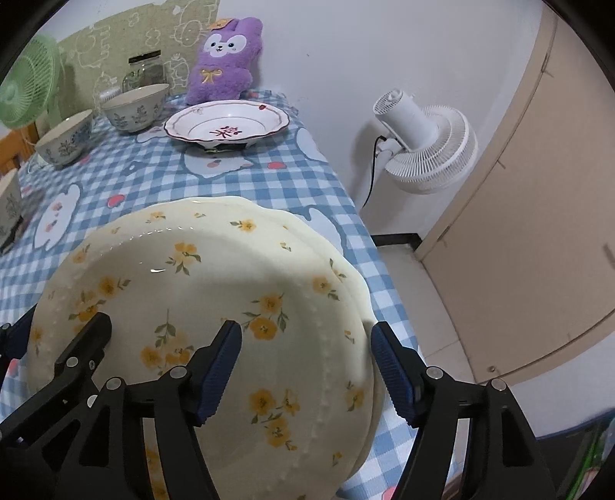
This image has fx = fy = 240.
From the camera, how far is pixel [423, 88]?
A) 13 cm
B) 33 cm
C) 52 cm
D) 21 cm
C)
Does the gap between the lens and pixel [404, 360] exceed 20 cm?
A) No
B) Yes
A)
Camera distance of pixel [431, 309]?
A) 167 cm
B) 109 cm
B)
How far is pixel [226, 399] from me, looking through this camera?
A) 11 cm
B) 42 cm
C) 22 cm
A)
